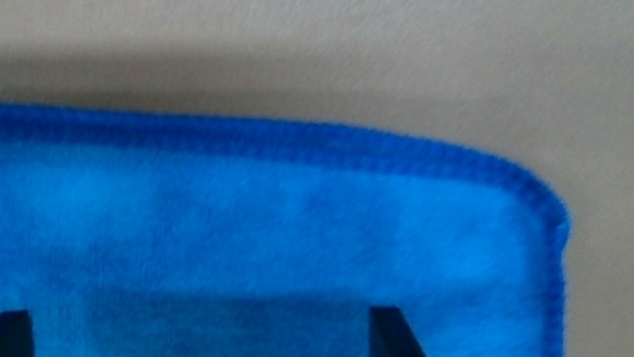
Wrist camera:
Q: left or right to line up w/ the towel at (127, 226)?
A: Left.
